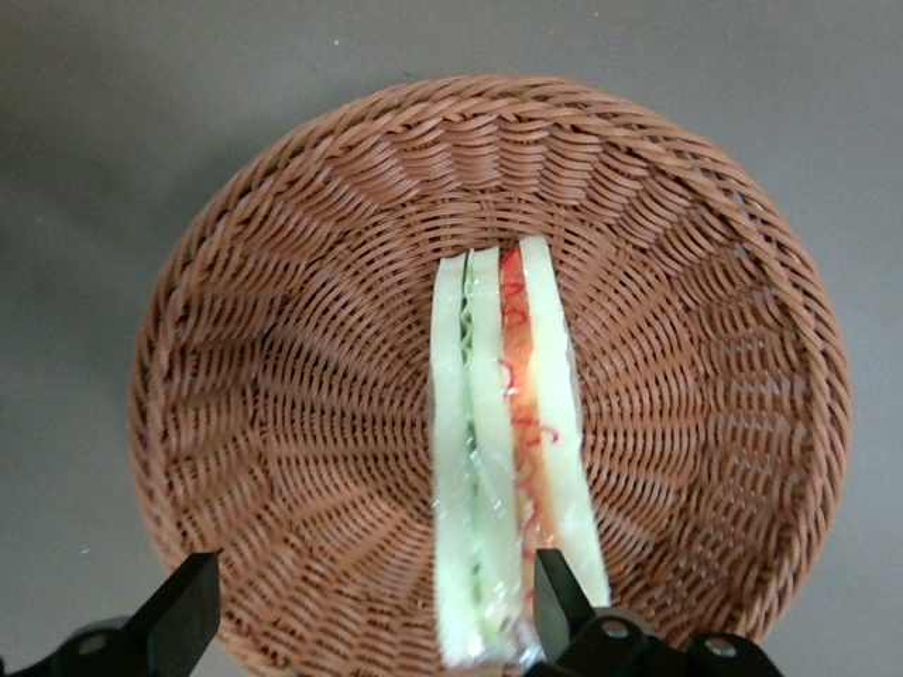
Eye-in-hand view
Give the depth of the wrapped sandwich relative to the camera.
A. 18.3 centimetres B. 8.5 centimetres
A. 18.3 centimetres
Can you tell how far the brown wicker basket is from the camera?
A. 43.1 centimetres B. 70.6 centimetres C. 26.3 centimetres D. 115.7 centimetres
C. 26.3 centimetres
